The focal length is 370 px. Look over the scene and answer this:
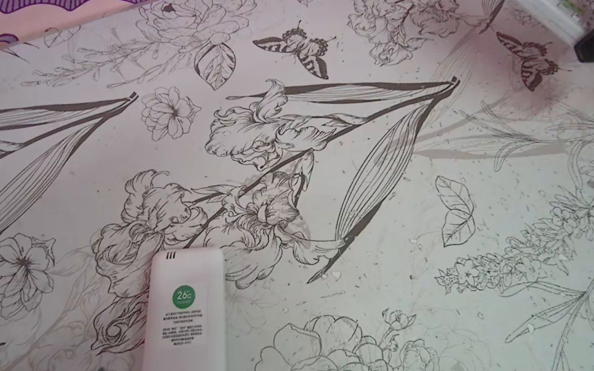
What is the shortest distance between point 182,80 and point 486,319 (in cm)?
34.6

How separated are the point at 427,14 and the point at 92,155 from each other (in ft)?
1.356

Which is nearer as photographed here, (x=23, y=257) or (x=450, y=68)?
(x=23, y=257)

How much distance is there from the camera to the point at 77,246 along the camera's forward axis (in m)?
0.296

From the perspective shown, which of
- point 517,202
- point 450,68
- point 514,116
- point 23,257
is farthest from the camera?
point 450,68

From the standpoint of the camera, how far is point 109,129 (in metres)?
0.355

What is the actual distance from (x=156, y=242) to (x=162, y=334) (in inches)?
2.97

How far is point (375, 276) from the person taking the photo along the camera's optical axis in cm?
29.7

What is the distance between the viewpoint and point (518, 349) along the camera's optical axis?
27.7cm

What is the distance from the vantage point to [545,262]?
1.026 feet

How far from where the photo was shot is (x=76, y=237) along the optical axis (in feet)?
0.981

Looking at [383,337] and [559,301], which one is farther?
[559,301]

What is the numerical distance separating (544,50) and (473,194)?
23.2 centimetres

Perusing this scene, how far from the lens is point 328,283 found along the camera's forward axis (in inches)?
11.54

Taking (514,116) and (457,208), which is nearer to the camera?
(457,208)

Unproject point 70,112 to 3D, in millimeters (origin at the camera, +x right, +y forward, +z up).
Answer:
(-222, 363, 67)

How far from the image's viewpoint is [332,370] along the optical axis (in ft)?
0.861

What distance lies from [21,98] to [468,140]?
1.458 ft

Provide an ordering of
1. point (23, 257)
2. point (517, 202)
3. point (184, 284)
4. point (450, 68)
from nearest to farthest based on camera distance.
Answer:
point (184, 284), point (23, 257), point (517, 202), point (450, 68)

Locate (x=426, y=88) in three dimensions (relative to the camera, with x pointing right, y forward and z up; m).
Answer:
(0.138, 0.407, 0.097)

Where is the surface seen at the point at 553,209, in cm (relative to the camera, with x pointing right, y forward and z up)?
(22.8, 33.9, -2.0)

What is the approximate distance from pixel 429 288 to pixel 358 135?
5.82 inches

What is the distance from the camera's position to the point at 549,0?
312 mm
